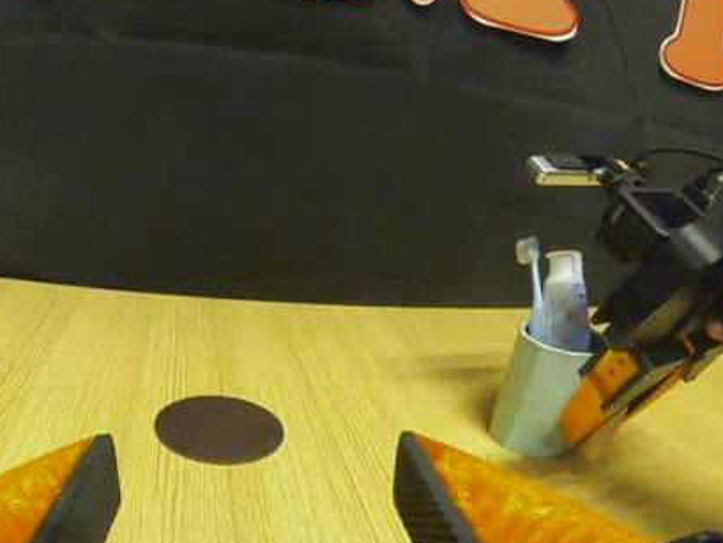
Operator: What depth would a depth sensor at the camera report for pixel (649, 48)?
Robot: About 68.6cm.
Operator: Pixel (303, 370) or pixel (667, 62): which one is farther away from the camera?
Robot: Pixel (667, 62).
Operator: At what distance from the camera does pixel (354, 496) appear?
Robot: About 36.3cm.
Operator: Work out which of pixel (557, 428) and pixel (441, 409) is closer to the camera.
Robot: Pixel (557, 428).
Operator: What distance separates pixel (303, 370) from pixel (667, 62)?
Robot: About 69.9cm.
